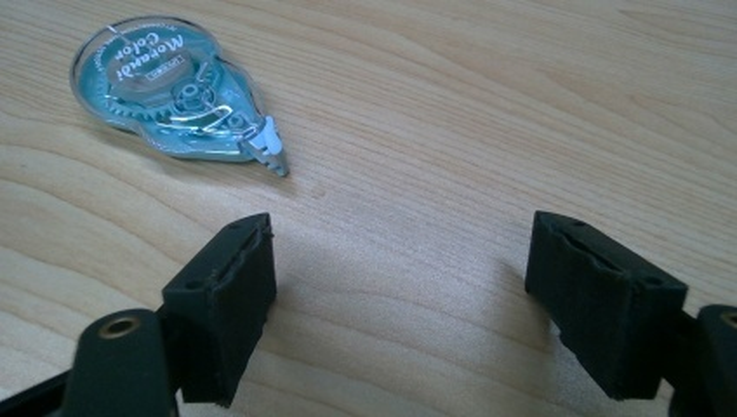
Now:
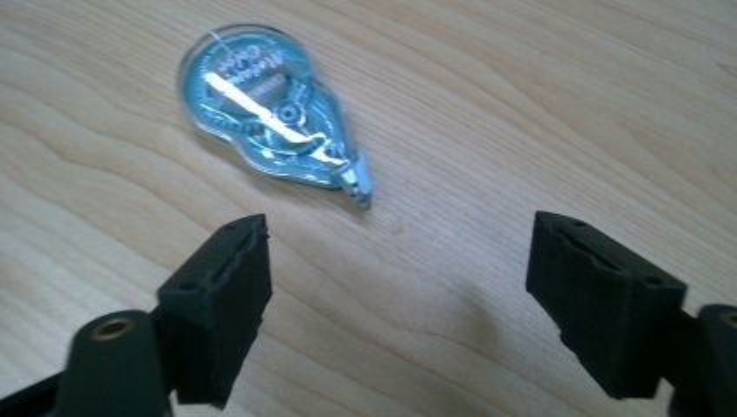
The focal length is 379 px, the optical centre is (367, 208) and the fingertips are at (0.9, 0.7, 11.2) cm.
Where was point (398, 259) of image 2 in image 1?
[322, 222]
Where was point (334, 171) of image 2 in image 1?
[241, 138]
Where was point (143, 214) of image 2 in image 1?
[35, 215]
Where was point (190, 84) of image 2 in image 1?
[88, 80]
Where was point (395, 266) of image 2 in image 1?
[319, 229]
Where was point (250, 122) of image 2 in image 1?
[155, 108]
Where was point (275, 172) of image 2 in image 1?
[183, 152]
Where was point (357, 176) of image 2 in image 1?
[265, 139]
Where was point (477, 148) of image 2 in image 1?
[397, 107]
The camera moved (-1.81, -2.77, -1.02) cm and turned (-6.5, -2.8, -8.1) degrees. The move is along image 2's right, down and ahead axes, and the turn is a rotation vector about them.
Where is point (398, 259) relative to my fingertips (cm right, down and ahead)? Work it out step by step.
In image 1: (322, 222)
Lens distortion: small
With the camera's turn undone = (322, 222) rotated by (6.5, 2.8, 8.1) degrees = (342, 174)
Shift in y = 174 - 259 = -85 px
Pixels from centre = 174 - 208 = -34 px
Depth = (focal length * move down - pixels from centre * move ahead) / shift = (379 * (-2.77) - (-34) * (-1.02)) / (-85) = (-1049.83 - 34.68) / (-85) = -1084.51 / (-85) = 12.8 cm
Right of the camera = (x - centre x) * depth / focal length = (398 - 367) * 12.8 / 379 = 1.0 cm
Down from the camera = (y - centre y) * depth / focal length = (259 - 208) * 12.8 / 379 = 1.7 cm
Offset = (right, down, depth) - fingertips = (1.0, 1.7, 12.8) - (0.9, 0.7, 11.2) = (0.1, 1.0, 1.6) cm
Between the fingers? maybe
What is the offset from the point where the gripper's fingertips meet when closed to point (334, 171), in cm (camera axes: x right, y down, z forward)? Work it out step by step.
In image 1: (241, 138)
Lens distortion: small
With the camera's turn undone = (241, 138) rotated by (6.5, 2.8, 8.1) degrees = (272, 78)
Shift in y = 78 - 171 = -93 px
Pixels from centre = 78 - 208 = -130 px
Depth = (focal length * move down - pixels from centre * move ahead) / shift = (379 * (-2.77) - (-130) * (-1.02)) / (-93) = (-1049.83 - 132.6) / (-93) = -1182.43 / (-93) = 12.7 cm
Right of the camera = (x - centre x) * depth / focal length = (334 - 367) * 12.7 / 379 = -1.1 cm
Down from the camera = (y - centre y) * depth / focal length = (171 - 208) * 12.7 / 379 = -1.2 cm
Offset = (right, down, depth) - fingertips = (-1.1, -1.2, 12.7) - (0.9, 0.7, 11.2) = (-2.0, -1.9, 1.5) cm
Between the fingers? no
